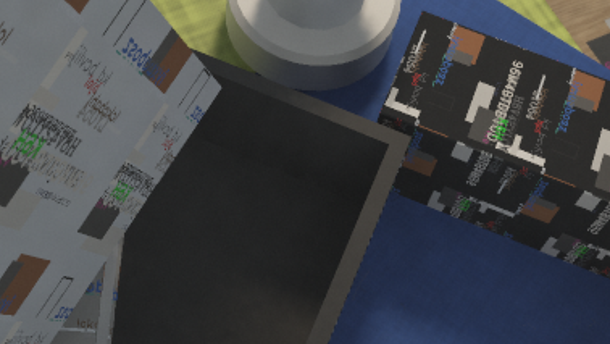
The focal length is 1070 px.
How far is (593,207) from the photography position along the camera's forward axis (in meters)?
0.522

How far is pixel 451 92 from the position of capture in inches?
20.88

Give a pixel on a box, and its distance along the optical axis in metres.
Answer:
[594, 167], 0.520 metres

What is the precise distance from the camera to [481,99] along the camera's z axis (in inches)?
20.89

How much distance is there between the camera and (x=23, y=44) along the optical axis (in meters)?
0.263

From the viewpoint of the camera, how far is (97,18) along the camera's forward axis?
29.1cm
